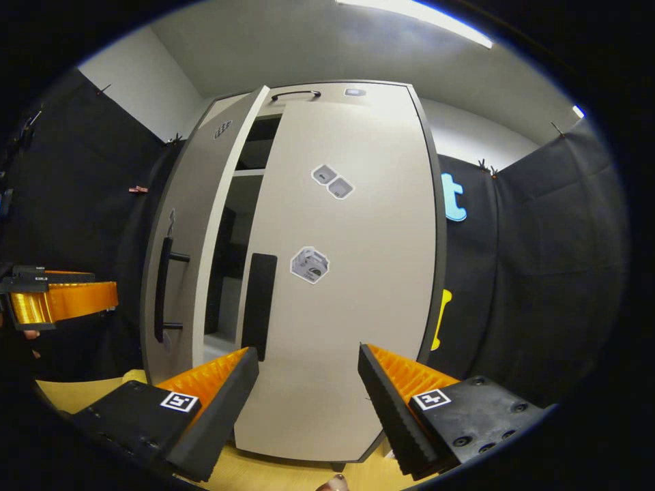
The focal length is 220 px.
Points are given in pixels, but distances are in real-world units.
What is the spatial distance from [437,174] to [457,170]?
2.662 ft

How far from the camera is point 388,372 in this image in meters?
0.10

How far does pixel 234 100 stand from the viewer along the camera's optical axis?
408mm

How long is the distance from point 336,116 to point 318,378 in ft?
1.65

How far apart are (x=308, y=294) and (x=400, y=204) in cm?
19.3

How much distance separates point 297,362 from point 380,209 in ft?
0.89

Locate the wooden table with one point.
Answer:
(71, 395)

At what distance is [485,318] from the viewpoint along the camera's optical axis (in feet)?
2.40

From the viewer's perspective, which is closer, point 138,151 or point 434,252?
point 434,252

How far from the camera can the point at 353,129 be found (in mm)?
335

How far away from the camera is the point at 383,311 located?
26.8 cm

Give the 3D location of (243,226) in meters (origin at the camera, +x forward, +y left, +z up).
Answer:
(0.586, 0.237, 0.062)

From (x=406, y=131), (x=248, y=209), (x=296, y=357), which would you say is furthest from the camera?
(x=248, y=209)

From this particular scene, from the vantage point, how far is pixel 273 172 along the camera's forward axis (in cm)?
32.9

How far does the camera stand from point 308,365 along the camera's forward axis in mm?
263

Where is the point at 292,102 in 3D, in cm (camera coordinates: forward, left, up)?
(37.3, 6.5, 35.2)

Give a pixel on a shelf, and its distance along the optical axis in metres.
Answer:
[240,174], 0.373 metres

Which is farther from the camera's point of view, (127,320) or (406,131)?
(127,320)

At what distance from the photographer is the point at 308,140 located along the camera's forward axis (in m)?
0.34
